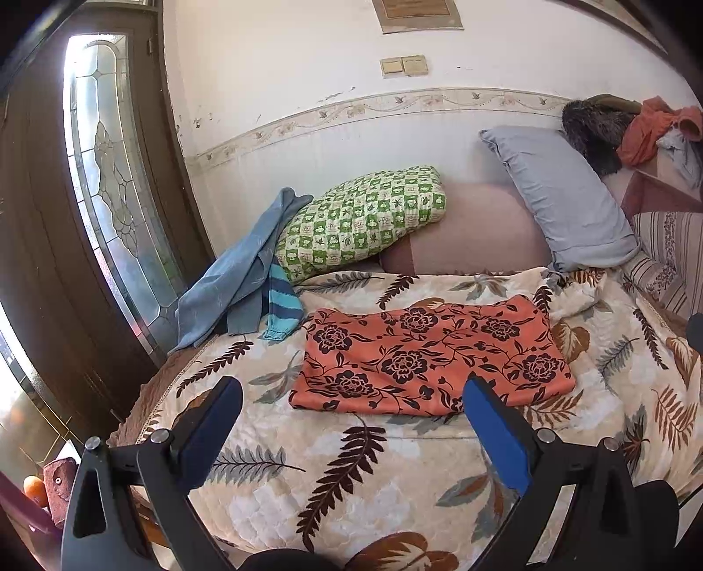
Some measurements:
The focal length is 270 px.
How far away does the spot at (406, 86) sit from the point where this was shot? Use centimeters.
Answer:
74.6
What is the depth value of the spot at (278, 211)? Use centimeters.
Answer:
75.5
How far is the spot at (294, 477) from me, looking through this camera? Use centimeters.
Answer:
30.7
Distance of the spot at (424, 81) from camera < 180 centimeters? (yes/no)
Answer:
yes
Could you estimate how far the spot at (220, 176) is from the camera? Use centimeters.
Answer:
107.3
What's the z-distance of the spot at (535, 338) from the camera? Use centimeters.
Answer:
40.7
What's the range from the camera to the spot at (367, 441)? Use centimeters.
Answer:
34.4
